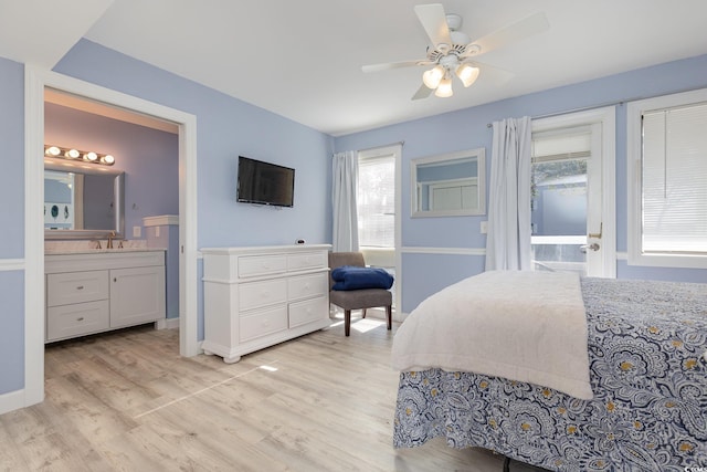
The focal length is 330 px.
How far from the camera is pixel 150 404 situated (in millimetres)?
2113

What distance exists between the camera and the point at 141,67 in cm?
267

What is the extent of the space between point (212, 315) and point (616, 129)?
12.9 ft

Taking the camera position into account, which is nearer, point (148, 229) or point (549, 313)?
point (549, 313)

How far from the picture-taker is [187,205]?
297 cm

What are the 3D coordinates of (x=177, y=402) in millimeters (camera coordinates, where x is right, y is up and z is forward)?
(-1126, -1066, 2131)

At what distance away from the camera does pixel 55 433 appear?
180 centimetres

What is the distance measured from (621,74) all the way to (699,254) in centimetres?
164

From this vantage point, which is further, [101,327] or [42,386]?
[101,327]

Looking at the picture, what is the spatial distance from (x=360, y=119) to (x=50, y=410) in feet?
12.4

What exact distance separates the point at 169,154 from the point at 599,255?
4.98m

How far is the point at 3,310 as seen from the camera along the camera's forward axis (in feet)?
6.66

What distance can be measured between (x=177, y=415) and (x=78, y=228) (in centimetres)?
291

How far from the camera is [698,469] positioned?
1092mm

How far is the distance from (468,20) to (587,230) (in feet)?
7.26

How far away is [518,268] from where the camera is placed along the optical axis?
10.8ft

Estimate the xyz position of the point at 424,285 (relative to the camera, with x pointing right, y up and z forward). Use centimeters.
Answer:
(84, -59, 395)

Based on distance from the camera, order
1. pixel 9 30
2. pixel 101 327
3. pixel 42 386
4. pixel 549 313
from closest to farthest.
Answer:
pixel 549 313, pixel 9 30, pixel 42 386, pixel 101 327

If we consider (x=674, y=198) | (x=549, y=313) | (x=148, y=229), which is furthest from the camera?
(x=148, y=229)

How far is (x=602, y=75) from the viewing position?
2961 millimetres

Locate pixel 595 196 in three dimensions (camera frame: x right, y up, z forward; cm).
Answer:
(225, 37, 309)

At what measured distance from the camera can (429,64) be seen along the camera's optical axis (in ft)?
7.14

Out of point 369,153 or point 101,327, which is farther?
point 369,153
